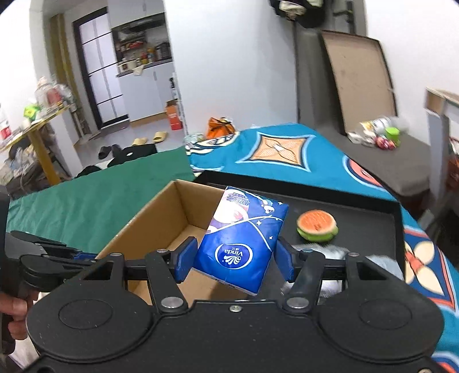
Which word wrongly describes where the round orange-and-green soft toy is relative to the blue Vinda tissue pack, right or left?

Left

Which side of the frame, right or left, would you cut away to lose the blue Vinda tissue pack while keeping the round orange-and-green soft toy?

Left

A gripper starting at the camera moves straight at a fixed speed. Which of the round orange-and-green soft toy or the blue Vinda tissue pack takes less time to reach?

The blue Vinda tissue pack

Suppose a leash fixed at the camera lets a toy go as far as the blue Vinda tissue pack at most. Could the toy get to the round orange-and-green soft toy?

No

